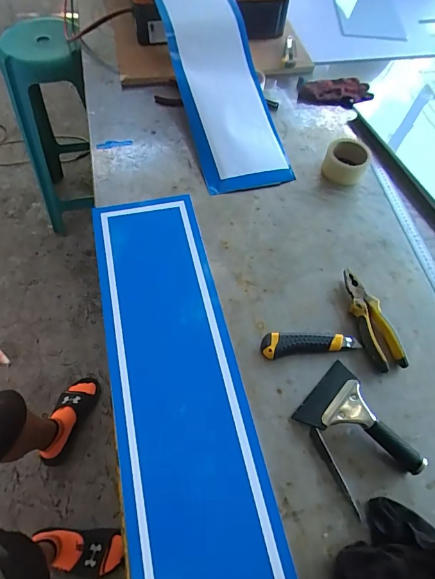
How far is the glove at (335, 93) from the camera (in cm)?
100.5
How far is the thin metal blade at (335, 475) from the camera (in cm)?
54.8
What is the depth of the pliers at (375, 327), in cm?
66.4
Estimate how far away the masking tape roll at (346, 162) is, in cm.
84.9
